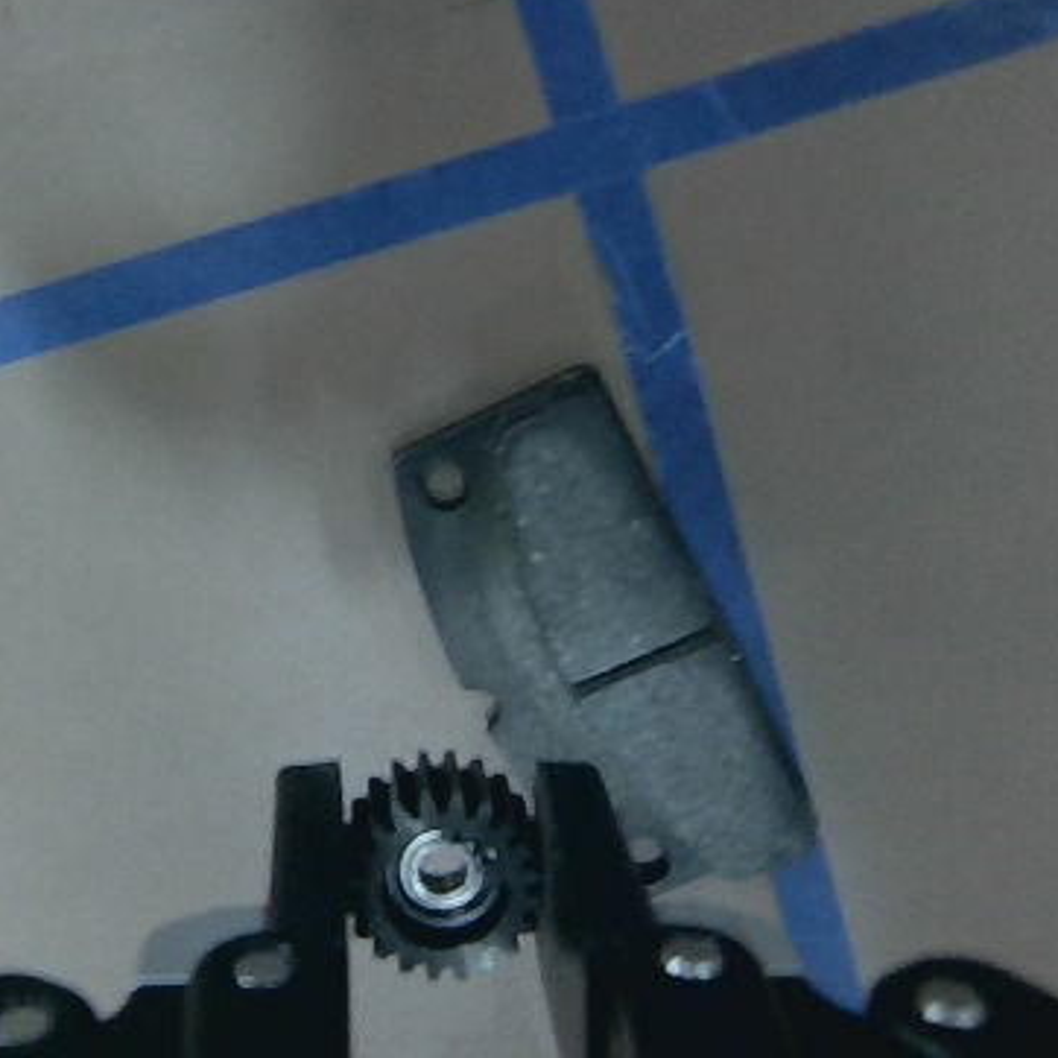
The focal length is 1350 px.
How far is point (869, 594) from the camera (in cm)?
21.6
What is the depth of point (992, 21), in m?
0.19
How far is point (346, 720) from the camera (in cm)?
22.2
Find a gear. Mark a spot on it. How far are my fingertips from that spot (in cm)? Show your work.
Where the fingertips would meet: at (437, 848), depth ≈ 16.0 cm
Gear: at (445, 851), depth ≈ 14.3 cm
Ahead = object depth − fingertip depth = 14.3 − 16.0 = -1.7 cm
Right of the fingertips ≈ 0.0 cm
Down from the fingertips ≈ -0.6 cm
Total distance = √(ahead² + right² + down²) = √((-1.7)² + 0.0² + (-0.6)²) = 1.8 cm
